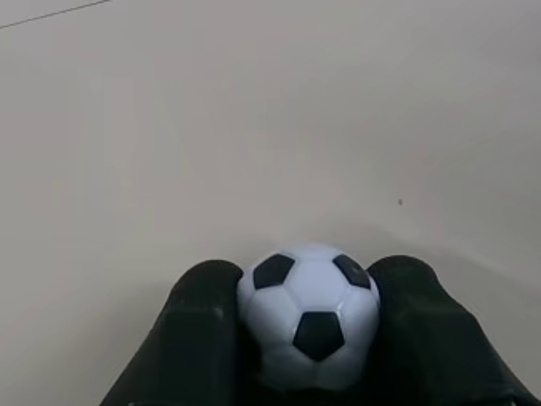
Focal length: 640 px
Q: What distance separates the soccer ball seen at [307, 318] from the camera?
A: approximately 76 mm
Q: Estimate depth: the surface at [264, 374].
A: approximately 78 mm
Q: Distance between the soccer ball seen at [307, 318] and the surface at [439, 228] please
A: approximately 41 mm
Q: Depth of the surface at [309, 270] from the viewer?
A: approximately 79 mm
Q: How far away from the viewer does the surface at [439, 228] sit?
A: approximately 107 mm
